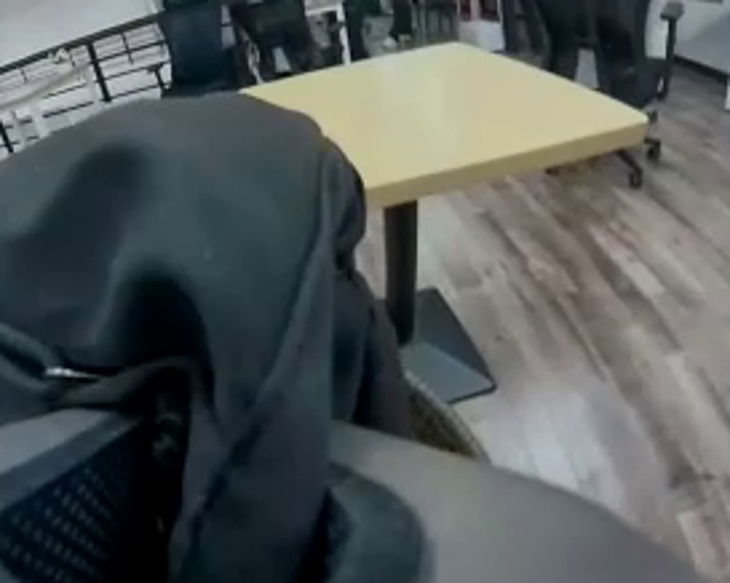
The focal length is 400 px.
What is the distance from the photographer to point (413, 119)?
0.664 m

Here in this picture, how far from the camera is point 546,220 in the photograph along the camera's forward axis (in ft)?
5.711

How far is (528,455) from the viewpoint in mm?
1033

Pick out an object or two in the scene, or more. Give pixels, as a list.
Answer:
- bag [129, 260]

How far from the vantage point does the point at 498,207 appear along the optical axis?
1.826m

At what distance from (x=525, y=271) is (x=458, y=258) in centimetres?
23.8

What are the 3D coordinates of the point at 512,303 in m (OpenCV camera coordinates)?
(0.475, 0.046, 1.408)

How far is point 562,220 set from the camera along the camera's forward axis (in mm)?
1741

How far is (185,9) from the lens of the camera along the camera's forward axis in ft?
7.294

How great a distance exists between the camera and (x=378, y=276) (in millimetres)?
1510

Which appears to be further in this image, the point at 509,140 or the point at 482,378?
the point at 482,378

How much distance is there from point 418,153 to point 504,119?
0.181m

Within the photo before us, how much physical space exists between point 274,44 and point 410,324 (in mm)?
2002

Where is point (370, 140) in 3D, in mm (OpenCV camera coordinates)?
(18, -227, 612)

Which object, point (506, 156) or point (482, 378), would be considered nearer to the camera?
point (506, 156)

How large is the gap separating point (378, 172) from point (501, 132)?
0.213m

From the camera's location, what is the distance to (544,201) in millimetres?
1849
